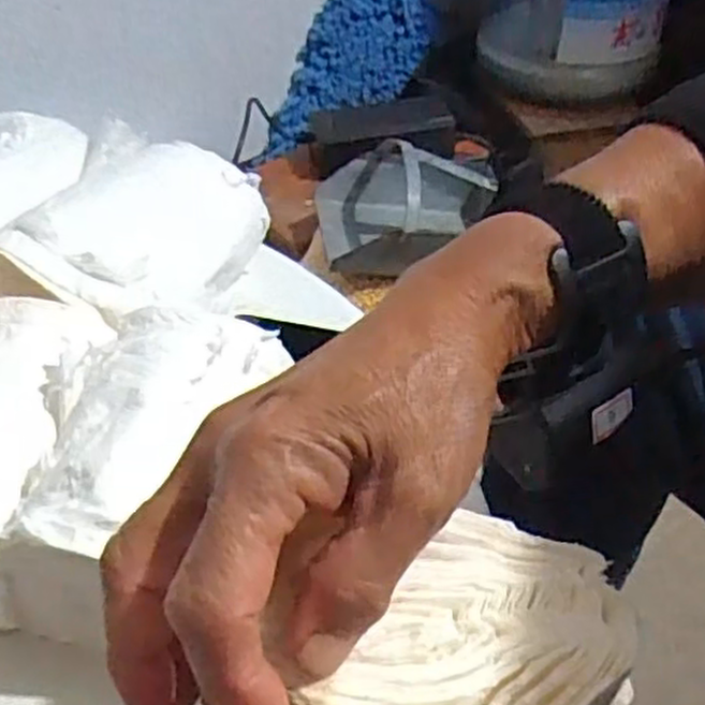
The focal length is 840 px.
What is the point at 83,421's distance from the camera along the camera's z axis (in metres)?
0.399

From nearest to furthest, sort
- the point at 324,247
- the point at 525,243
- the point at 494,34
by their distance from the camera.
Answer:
the point at 525,243
the point at 324,247
the point at 494,34

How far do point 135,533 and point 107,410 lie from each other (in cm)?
17.9

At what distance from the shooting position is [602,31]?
110.6cm

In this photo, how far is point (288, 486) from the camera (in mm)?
211

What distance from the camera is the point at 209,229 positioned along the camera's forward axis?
0.565 m

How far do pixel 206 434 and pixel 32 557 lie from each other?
17.5 centimetres

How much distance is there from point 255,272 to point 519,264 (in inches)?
15.25

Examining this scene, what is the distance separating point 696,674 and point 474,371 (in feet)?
2.190

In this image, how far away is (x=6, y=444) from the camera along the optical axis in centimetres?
40.8

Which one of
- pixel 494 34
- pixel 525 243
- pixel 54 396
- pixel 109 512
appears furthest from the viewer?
pixel 494 34

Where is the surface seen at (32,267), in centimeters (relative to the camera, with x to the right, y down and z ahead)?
(-18.8, -4.8, 50.2)

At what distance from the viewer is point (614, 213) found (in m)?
0.274

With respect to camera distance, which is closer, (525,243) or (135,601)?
(135,601)

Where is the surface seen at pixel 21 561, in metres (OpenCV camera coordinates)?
(-0.148, 0.094, 0.368)

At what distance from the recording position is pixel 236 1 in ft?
3.789

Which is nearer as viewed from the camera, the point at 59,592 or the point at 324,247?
the point at 59,592

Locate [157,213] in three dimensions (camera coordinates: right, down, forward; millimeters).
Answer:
(-125, -87, 550)

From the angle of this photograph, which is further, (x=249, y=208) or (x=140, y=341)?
(x=249, y=208)

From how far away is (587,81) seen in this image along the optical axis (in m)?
1.146

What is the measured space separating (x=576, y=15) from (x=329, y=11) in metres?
0.326

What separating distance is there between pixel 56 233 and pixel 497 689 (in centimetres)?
39.8

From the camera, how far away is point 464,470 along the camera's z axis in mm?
228
